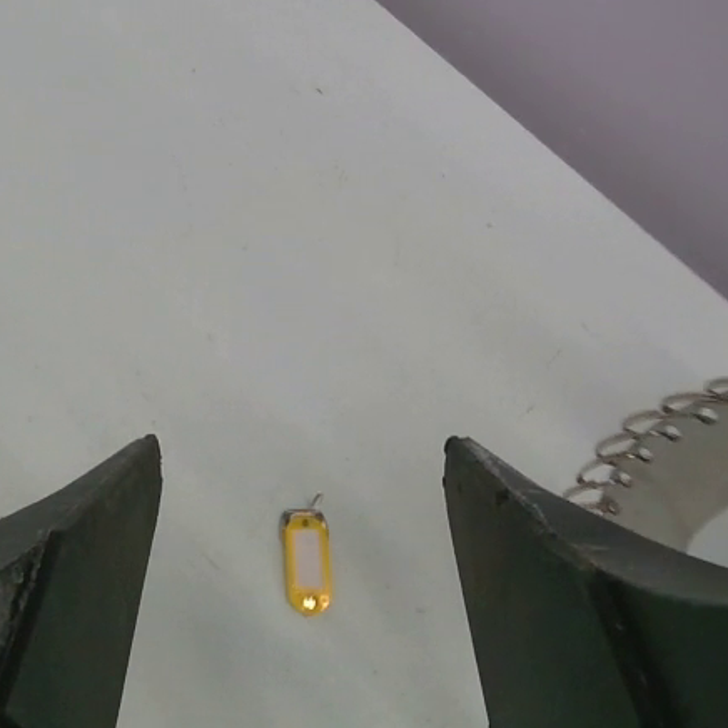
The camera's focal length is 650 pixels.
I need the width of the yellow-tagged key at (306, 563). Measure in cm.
2.4 centimeters.
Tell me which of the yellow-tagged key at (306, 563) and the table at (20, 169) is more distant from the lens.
The table.
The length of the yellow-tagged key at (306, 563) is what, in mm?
52 millimeters.
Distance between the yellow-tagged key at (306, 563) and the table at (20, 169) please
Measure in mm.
297 millimeters.
